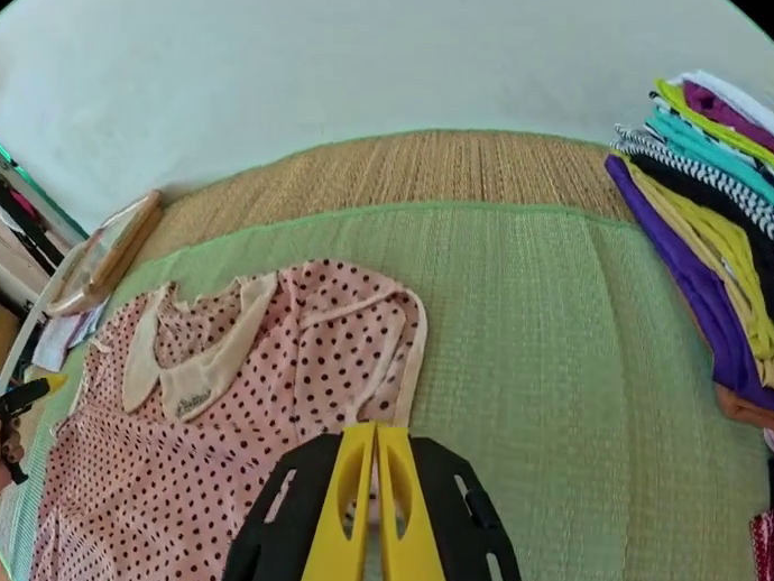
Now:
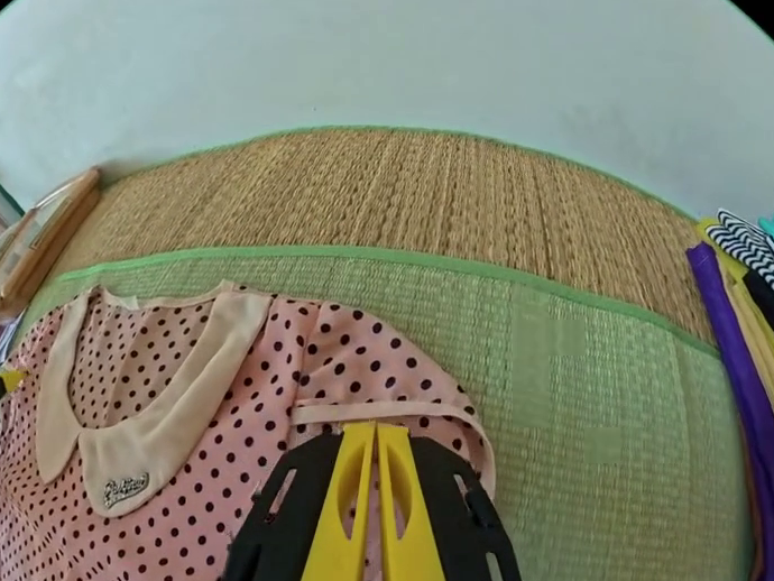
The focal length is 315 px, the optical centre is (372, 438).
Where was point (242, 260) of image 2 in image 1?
[282, 231]
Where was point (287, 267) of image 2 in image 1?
[311, 230]
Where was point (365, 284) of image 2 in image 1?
[358, 233]
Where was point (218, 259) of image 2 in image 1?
[266, 233]
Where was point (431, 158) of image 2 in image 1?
[404, 150]
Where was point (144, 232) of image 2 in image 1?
[210, 227]
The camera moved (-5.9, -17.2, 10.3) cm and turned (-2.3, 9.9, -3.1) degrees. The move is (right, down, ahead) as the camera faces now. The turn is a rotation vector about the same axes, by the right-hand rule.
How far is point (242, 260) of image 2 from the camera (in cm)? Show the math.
Same point in image 1: (282, 231)
Lens distortion: too large to triangulate
Estimated depth ≈ 28.2 cm
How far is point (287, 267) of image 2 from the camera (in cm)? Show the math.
Same point in image 1: (311, 230)
Lens distortion: too large to triangulate
Estimated depth ≈ 27.2 cm
